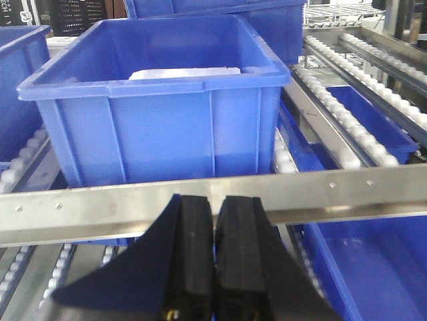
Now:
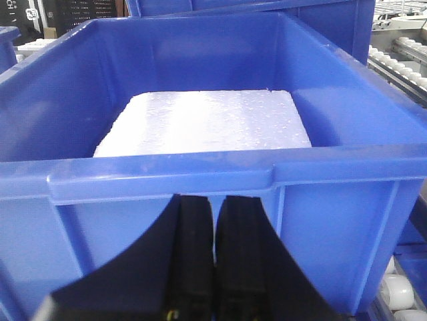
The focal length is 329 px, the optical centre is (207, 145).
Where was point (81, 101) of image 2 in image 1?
[99, 75]
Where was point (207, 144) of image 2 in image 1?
hidden
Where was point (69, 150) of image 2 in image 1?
hidden
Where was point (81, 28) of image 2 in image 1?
[96, 26]
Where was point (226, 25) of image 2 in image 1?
[198, 23]
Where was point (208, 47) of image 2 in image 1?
[185, 39]
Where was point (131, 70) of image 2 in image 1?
[130, 57]
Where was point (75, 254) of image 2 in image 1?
[115, 130]
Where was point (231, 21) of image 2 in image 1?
[201, 21]
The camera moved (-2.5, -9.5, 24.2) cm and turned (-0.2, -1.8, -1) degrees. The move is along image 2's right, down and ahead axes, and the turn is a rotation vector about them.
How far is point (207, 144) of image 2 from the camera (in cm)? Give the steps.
Match in image 1: hidden, so can't triangulate
Depth by eye ≈ 37.6 cm
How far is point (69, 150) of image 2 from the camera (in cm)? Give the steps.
Match in image 1: hidden, so can't triangulate
Depth by eye ≈ 42.9 cm
